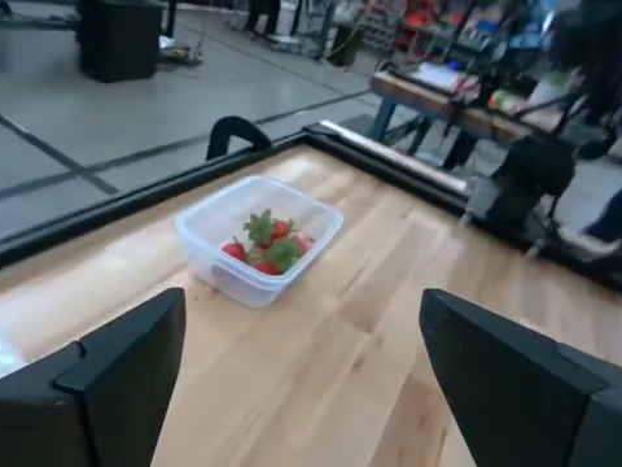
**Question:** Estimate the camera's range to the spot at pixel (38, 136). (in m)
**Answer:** 2.255 metres

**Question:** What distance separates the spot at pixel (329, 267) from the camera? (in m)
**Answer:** 0.477 metres

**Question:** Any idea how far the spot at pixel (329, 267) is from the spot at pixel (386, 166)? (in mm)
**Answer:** 357 millimetres

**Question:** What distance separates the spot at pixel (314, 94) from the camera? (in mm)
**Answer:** 4821 millimetres

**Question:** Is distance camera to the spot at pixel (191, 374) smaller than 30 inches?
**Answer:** yes

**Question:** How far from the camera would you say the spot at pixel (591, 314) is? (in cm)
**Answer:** 58.2 centimetres

